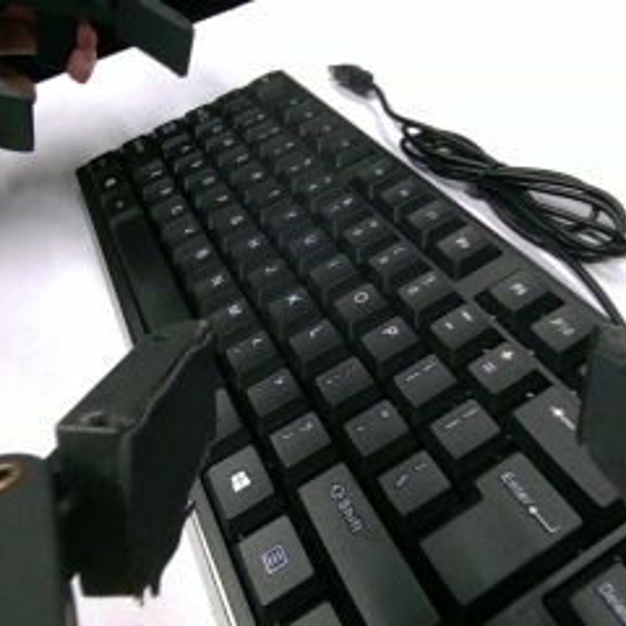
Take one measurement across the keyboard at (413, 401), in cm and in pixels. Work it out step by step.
Real size ≈ 12.6 cm
Edges: (204, 532), (580, 297)
Size in the image = √((580 - 204)² + (532 - 297)²) = 443 px
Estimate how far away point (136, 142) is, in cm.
30.3
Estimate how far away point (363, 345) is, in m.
0.174
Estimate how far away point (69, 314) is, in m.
0.244
